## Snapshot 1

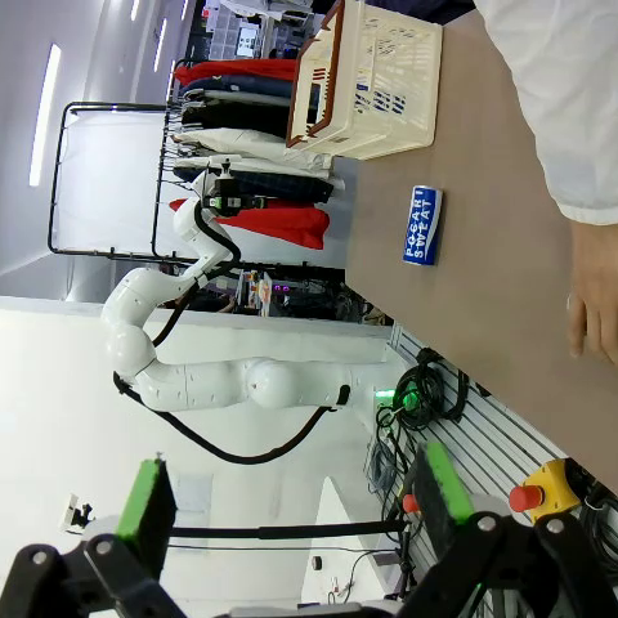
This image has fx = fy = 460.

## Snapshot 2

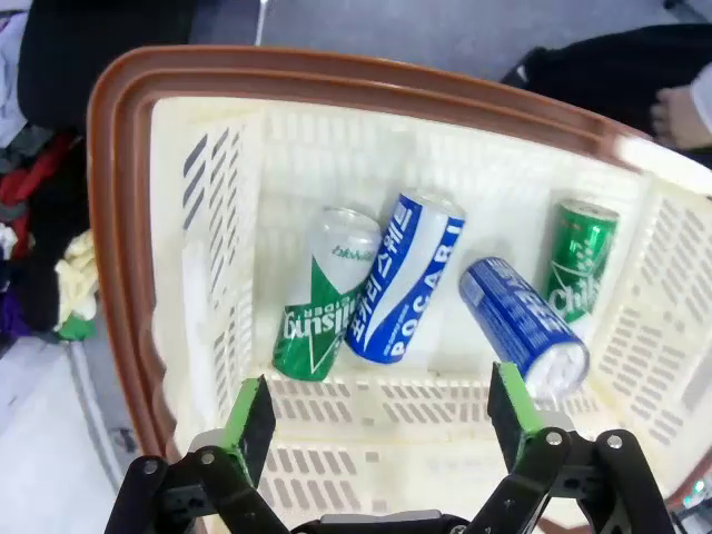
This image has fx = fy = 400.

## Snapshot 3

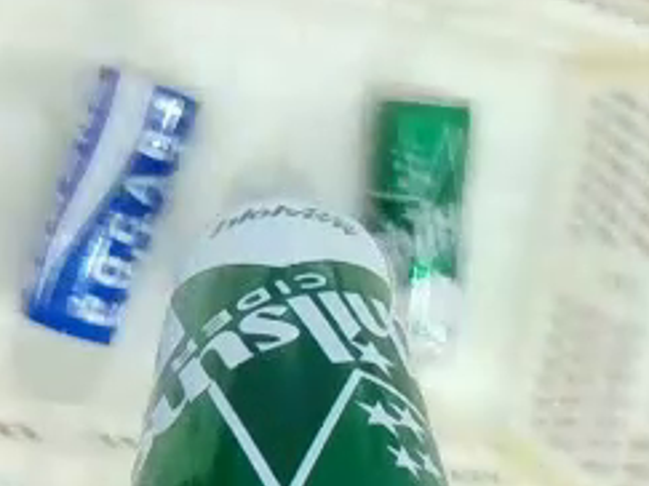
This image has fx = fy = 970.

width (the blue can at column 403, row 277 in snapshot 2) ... 4.7 centimetres
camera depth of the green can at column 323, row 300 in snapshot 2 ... 30.5 centimetres
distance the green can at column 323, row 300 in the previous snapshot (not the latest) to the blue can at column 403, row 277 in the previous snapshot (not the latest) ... 6.7 centimetres
